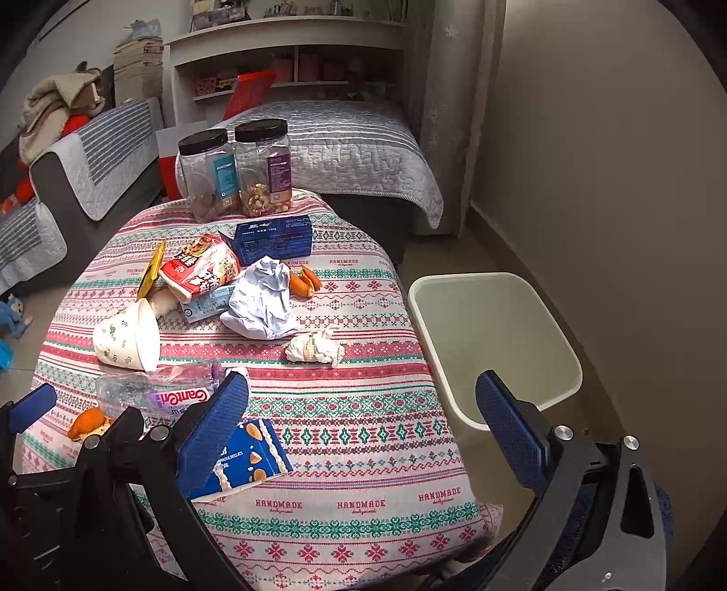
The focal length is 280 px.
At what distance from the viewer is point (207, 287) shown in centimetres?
27.2

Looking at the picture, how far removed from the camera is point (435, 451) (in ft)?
0.755

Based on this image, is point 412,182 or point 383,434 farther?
point 412,182

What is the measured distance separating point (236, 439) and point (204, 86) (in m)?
1.402

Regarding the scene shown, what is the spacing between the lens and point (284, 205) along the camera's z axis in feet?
1.581

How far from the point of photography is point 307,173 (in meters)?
0.518

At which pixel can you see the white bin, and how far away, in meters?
(491,337), 0.482 meters

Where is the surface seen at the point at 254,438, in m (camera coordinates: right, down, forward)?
(-0.096, 0.124, 0.211)

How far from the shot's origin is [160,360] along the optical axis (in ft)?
0.873

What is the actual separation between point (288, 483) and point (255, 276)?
0.210 m

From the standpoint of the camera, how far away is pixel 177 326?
11.87 inches

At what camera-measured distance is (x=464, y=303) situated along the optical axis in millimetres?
431

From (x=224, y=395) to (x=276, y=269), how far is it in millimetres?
201

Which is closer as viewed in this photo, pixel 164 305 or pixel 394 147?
pixel 164 305

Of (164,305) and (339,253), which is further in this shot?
(339,253)

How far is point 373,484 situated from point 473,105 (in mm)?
808

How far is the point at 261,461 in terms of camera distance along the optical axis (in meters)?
0.198

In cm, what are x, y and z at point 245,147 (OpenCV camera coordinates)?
(-19.3, -24.4, 38.0)
